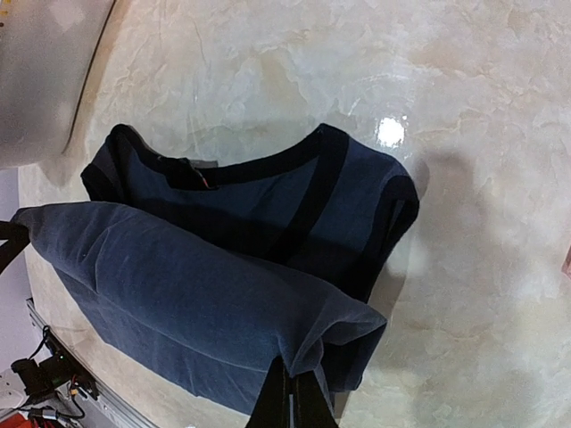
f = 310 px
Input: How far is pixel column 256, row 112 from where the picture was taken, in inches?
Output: Roughly 8.4 inches from the viewpoint.
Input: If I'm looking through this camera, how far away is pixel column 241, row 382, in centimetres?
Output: I'd estimate 23.0 centimetres.
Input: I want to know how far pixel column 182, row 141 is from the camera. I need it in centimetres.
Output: 24.4 centimetres, roughly.
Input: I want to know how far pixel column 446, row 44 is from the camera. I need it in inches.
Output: That's 6.0 inches.
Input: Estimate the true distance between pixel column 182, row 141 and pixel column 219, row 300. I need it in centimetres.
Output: That's roughly 17.3 centimetres.
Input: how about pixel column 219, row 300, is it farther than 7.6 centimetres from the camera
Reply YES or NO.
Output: YES.
